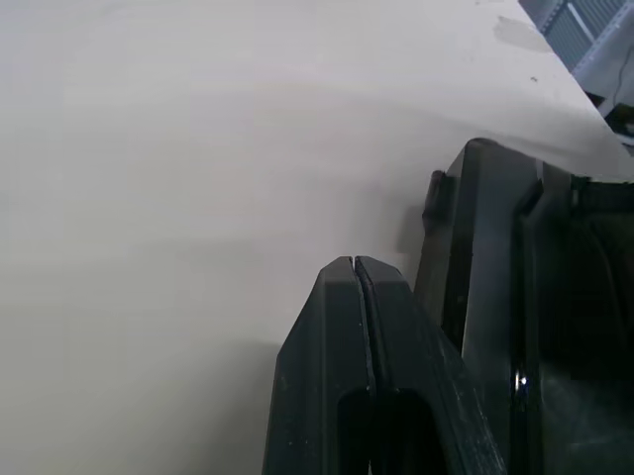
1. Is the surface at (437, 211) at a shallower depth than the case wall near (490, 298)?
Nope
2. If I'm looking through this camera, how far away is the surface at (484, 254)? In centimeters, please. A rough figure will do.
It's 12 centimetres away.
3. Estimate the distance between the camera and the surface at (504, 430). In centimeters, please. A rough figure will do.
Maybe 8 centimetres.
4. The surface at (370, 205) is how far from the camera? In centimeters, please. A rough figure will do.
14 centimetres.
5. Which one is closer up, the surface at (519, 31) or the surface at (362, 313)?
Pretty sure it's the surface at (362, 313).
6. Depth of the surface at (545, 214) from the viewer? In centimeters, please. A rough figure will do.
That's 14 centimetres.
